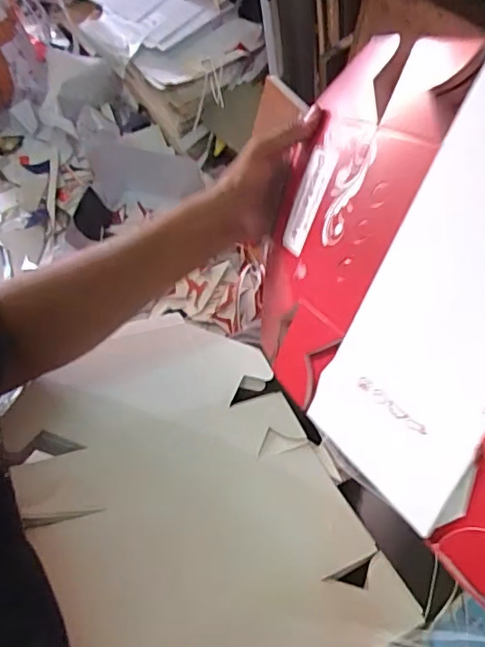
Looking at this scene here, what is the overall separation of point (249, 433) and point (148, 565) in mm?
161

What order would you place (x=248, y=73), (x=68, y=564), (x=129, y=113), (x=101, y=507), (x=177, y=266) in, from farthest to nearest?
(x=129, y=113)
(x=248, y=73)
(x=177, y=266)
(x=101, y=507)
(x=68, y=564)

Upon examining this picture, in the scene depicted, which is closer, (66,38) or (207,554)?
(207,554)

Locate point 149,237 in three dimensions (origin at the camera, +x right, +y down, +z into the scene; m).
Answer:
(-0.082, -0.077, 0.481)

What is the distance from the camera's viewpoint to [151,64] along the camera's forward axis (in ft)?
3.810

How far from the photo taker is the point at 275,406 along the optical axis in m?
0.555

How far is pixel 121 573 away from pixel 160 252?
0.881 feet

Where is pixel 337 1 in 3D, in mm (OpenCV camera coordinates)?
(158, -519, 831)

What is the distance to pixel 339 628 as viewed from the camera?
406 millimetres

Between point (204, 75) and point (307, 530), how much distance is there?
39.06 inches

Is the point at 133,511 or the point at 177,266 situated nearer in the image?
the point at 133,511

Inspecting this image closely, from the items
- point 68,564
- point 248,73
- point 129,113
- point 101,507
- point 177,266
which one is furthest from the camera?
point 129,113

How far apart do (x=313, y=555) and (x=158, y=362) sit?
251mm

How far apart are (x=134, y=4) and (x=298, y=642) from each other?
52.59 inches

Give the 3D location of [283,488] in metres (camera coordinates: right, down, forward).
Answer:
(0.042, 0.159, 0.491)

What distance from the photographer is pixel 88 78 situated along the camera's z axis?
4.795 ft

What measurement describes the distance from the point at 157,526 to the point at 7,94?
1372 mm

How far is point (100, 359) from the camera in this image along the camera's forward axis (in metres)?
0.557

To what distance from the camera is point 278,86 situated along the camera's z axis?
855 mm

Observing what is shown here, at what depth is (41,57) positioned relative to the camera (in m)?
1.610

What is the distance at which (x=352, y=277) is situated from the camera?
1.212 feet

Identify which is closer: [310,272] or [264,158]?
[310,272]

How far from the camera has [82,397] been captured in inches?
20.47
